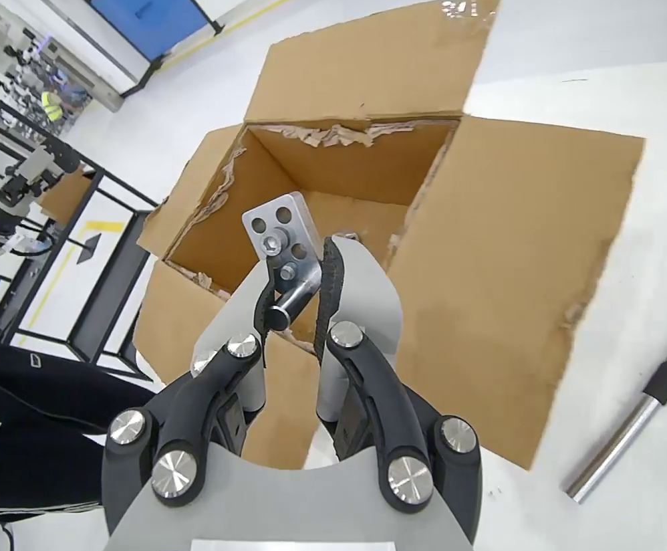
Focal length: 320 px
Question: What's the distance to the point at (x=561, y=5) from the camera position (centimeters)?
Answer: Approximately 121.1 cm

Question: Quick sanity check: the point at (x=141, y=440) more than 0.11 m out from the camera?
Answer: Nope

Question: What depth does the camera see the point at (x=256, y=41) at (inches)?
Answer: Approximately 99.9 in

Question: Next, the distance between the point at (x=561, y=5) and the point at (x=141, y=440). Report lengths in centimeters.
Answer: Approximately 188.8 cm

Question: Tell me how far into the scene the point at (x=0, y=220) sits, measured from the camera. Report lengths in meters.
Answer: Approximately 0.367 m

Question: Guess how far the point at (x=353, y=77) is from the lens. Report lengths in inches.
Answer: Approximately 13.0 in

